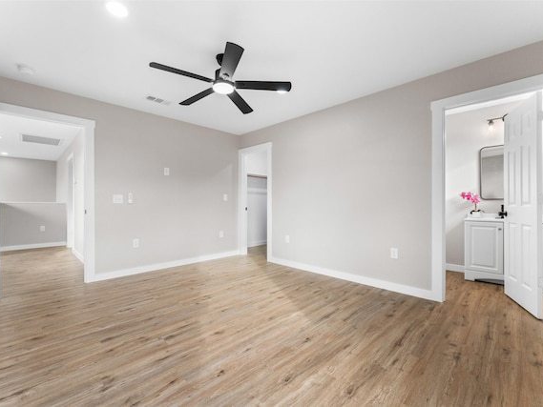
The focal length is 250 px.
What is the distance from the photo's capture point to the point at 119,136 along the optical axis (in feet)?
12.1

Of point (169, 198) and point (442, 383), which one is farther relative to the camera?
point (169, 198)

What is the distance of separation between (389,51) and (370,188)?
5.08ft

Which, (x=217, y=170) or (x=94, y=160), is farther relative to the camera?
(x=217, y=170)

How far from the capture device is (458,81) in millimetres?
2682

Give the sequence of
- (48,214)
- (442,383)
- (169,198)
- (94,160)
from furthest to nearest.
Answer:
1. (48,214)
2. (169,198)
3. (94,160)
4. (442,383)

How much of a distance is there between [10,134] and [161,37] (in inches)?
208

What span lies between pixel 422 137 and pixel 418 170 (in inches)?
14.4

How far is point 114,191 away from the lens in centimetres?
364

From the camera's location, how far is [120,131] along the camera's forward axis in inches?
146

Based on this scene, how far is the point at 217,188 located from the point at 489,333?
4180mm

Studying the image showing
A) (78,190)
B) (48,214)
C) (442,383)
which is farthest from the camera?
(48,214)

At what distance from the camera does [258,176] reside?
600cm

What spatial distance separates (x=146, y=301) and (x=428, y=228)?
3.20m

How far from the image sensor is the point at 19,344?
1.88 m

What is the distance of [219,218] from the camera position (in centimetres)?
490

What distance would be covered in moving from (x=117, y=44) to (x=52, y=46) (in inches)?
24.3

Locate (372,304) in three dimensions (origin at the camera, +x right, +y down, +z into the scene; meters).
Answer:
(1.06, 1.06, 2.70)

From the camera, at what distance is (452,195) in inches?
161

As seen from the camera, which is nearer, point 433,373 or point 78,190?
point 433,373

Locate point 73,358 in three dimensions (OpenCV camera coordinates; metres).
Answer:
(-1.36, 1.06, 1.71)

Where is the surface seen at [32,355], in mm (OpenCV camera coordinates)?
(-1679, 1066, 1749)

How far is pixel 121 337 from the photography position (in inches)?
78.4
